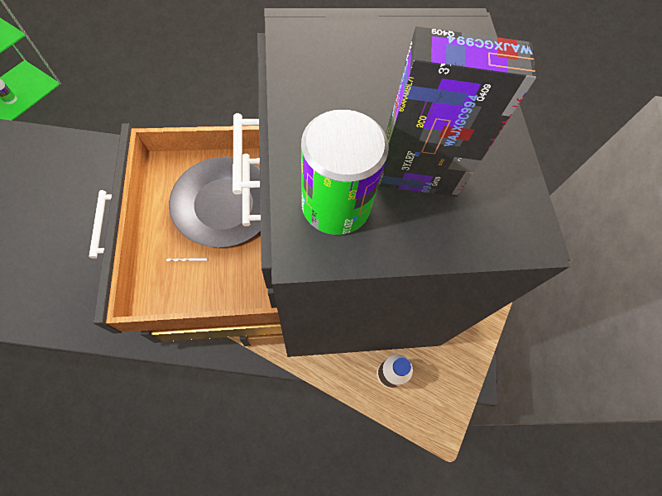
What depth does the camera see the spot at <2, 386> at? 163.3 centimeters
What's the z-distance of the box at <452, 107> from the camera? 34.3 centimeters
How far is the plate at <213, 204> from where the picture was taken? 73.0 centimeters
Figure out whether the spot at <201, 450> or the can at <341, 169> is nearer the camera. The can at <341, 169>
Estimate the camera's range to the bottle at <395, 371>. 72.3 centimeters
The spot at <415, 77> and the spot at <203, 186>: how much farther off is the second one? 42.3 centimeters
Is distance camera to the spot at <259, 333> smaller than 100 centimeters? Yes or no? Yes
In three-dimensional space, how far apart are the plate at <213, 204> and the bottle at <395, 371>? 42.7 centimeters
